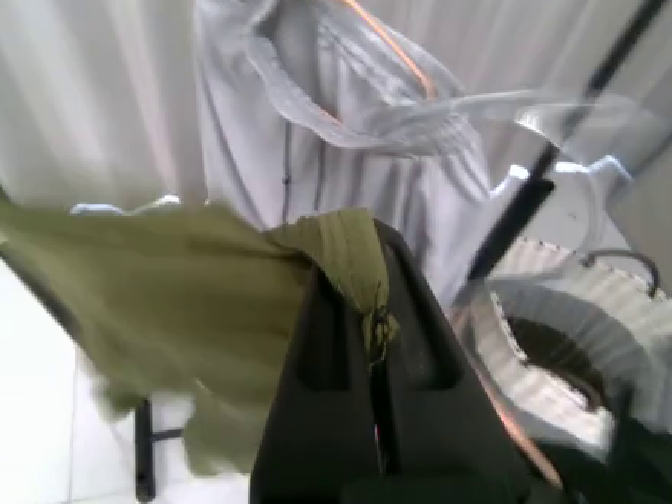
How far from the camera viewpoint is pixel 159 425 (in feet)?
3.95

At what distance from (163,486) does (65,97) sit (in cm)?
93.3

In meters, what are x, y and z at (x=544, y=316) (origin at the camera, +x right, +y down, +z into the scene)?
(0.508, 0.157, 1.239)

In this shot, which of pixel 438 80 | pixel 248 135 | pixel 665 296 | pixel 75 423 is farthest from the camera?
pixel 75 423

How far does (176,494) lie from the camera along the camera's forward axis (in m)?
1.13

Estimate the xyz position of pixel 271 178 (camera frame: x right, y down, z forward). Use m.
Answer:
(-0.084, -0.096, 0.647)

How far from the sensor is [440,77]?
1.465 feet

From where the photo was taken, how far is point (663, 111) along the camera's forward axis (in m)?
1.62

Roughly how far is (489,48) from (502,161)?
1.585 feet

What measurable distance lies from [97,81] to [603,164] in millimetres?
1701

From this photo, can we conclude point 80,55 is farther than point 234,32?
Yes

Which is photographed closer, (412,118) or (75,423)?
(412,118)

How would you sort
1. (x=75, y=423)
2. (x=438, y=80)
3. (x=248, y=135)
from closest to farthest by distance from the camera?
(x=438, y=80), (x=248, y=135), (x=75, y=423)

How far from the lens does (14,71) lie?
104.1 cm

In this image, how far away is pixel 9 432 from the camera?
3.808 ft

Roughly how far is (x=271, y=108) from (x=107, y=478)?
101.1 centimetres

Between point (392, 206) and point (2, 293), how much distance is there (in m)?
1.29

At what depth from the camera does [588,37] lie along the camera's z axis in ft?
4.20

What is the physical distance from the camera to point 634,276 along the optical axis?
102.9cm

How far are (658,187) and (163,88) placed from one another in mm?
1456

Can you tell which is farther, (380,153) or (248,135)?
(248,135)

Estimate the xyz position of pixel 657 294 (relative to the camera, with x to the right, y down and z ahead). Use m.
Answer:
(0.645, 0.086, 1.021)

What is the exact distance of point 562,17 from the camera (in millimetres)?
1239
